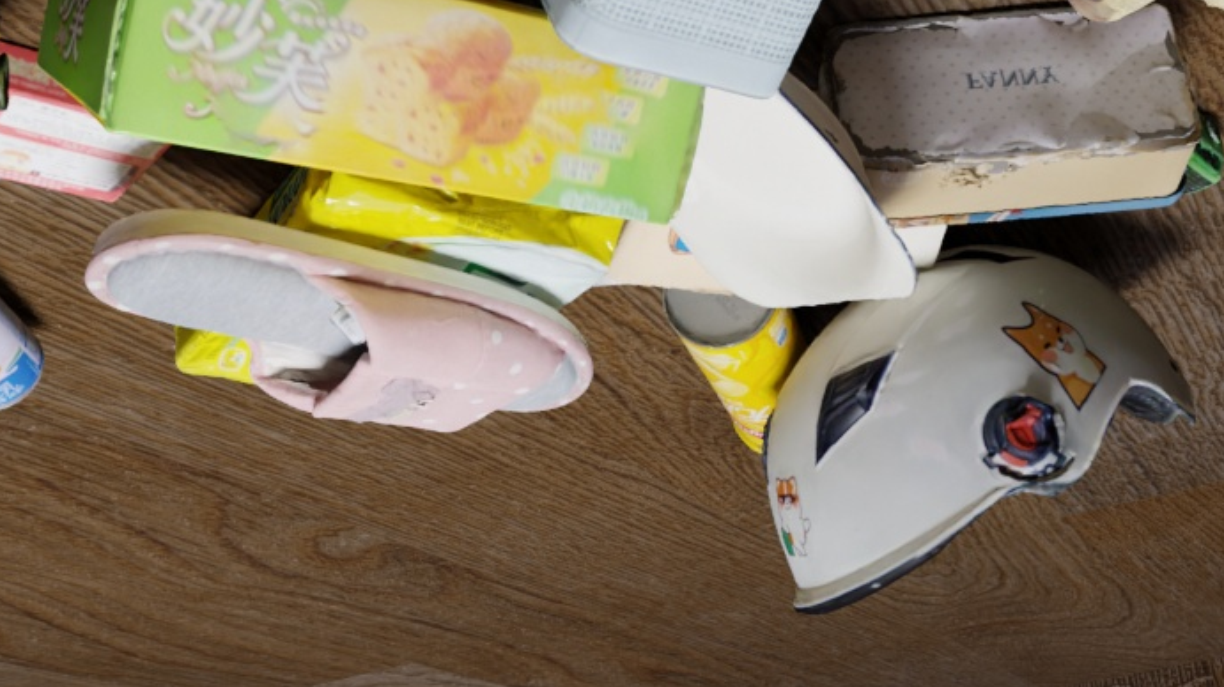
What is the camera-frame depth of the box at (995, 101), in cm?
76.5
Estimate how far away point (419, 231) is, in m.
0.82
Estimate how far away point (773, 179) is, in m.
0.86
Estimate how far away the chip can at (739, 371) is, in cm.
102.5
